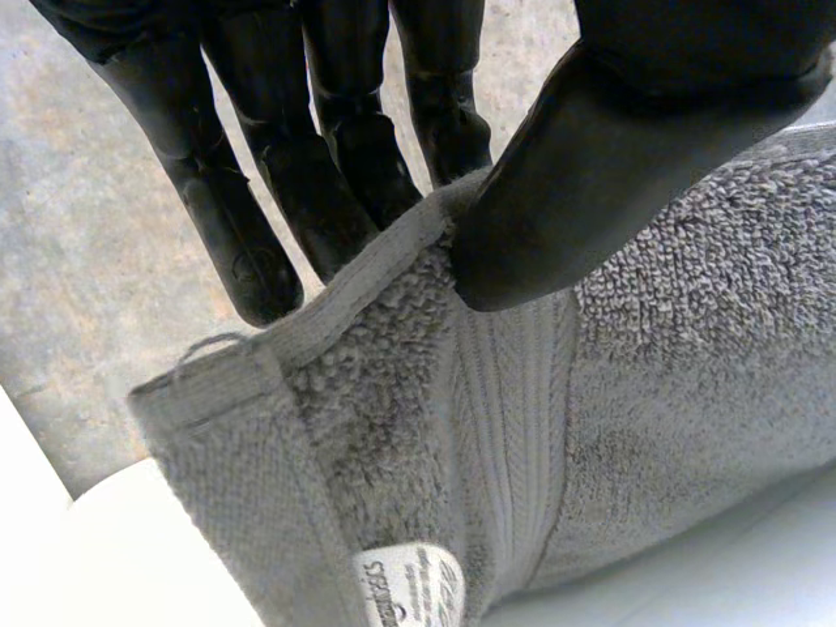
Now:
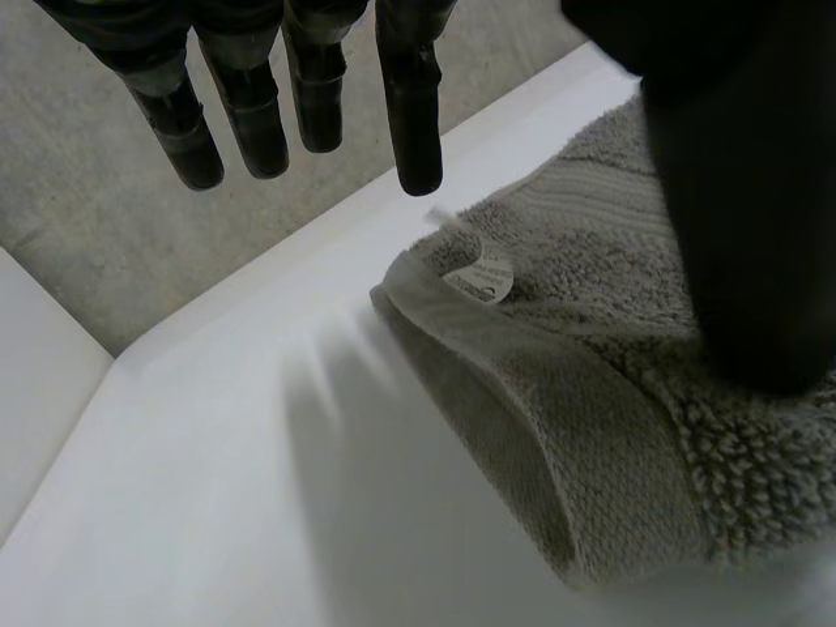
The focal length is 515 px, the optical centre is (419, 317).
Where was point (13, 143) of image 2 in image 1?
[46, 320]
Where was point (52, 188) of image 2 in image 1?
[65, 356]
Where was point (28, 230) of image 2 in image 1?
[33, 385]
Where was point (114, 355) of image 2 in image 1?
[73, 496]
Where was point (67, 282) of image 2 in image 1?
[51, 429]
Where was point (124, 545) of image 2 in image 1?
out of view
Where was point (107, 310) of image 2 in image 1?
[79, 455]
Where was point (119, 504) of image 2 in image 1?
out of view
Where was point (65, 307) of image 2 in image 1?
[43, 449]
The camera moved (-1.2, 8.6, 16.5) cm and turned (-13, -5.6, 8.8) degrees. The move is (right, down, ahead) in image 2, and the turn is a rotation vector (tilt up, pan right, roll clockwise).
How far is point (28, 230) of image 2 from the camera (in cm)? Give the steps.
Same point in image 1: (33, 385)
Lens distortion: small
With the camera's turn undone = (33, 385) rotated by (13, 5.6, -8.8) degrees = (116, 318)
Parallax in x = 116 − 28 = 88 px
Pixels from centre = 116 − 419 = -303 px
Depth = (focal length × move right − pixels from centre × move ahead) / parallax = (515 × (-1.2) − (-303) × 16.5) / 88 = (-618 − (-4999.5)) / 88 = 4381.5 / 88 = 49.8 cm
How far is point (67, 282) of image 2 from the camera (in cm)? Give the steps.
Same point in image 1: (51, 429)
Lens distortion: small
With the camera's turn undone = (51, 429) rotated by (13, 5.6, -8.8) degrees = (143, 354)
Parallax in x = 143 − 67 = 76 px
Pixels from centre = 143 − 419 = -276 px
Depth = (focal length × move right − pixels from centre × move ahead) / parallax = (515 × (-1.2) − (-276) × 16.5) / 76 = (-618 − (-4554)) / 76 = 3936 / 76 = 51.8 cm
